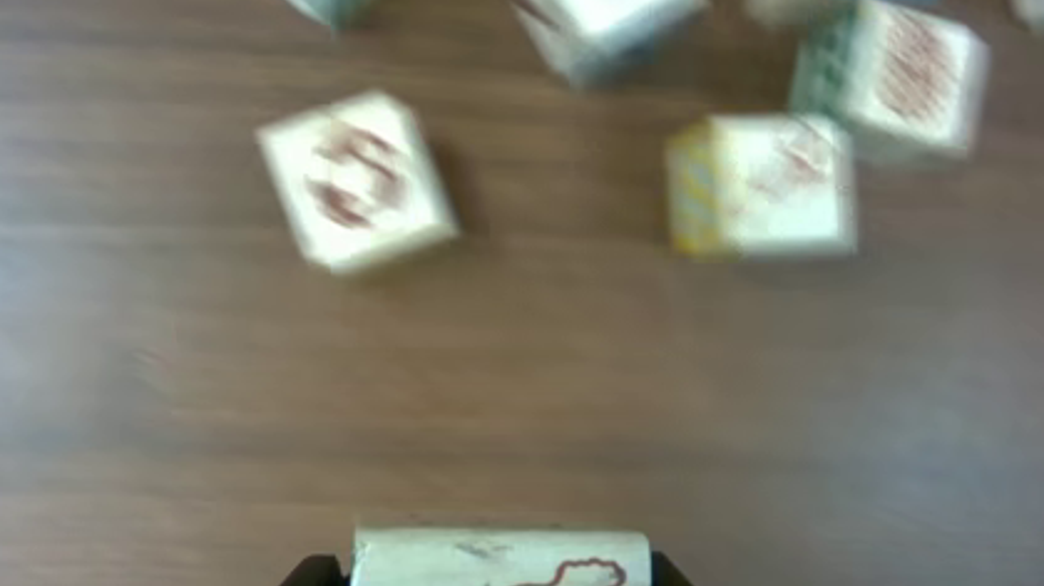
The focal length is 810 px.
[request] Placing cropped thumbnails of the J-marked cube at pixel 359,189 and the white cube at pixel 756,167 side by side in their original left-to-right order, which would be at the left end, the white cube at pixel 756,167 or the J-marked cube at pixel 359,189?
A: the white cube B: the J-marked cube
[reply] B
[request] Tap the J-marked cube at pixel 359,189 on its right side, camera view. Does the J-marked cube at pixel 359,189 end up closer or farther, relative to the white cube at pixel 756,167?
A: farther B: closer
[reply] A
